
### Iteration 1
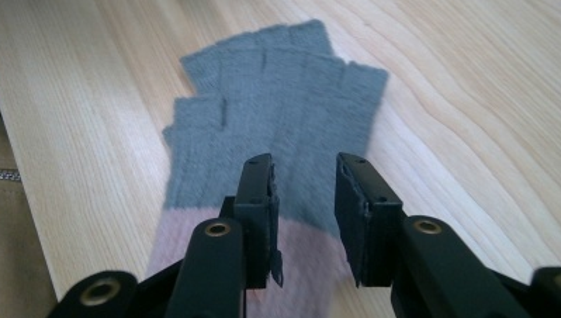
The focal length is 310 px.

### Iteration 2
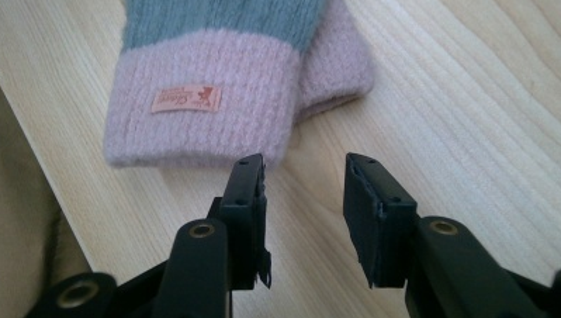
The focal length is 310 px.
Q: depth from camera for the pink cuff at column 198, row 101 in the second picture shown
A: 0.119m.
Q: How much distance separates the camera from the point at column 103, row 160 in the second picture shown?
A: 0.157m.
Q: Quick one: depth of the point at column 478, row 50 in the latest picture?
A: 0.142m.
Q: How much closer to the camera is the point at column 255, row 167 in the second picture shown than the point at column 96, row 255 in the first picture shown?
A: 0.075m.
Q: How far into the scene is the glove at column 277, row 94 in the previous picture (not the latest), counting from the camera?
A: 0.173m.
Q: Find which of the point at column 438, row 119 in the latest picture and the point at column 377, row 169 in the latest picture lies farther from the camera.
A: The point at column 438, row 119 in the latest picture.
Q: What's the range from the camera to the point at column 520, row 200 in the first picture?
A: 0.162m.
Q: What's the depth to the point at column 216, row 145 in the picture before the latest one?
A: 0.164m.
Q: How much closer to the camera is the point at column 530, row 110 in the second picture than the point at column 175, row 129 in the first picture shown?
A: 0.034m.
